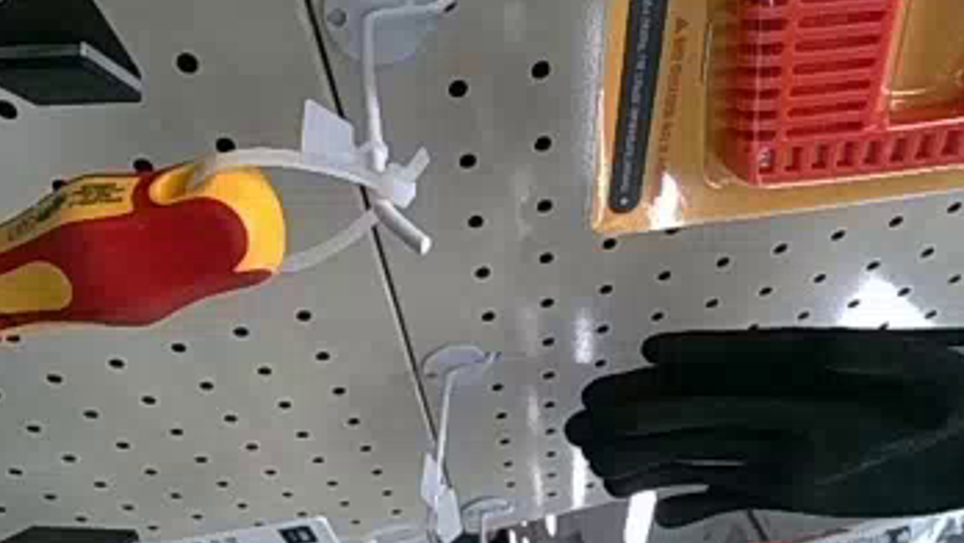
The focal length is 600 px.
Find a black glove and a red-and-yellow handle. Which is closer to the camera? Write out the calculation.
Black glove: pixel (840, 422), depth ≈ 22.6 cm
Red-and-yellow handle: pixel (131, 245), depth ≈ 11.6 cm
Comparison: 11.6 < 22.6
Answer: red-and-yellow handle
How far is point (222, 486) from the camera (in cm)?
35.8
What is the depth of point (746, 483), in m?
0.263
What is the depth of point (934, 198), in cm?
28.5
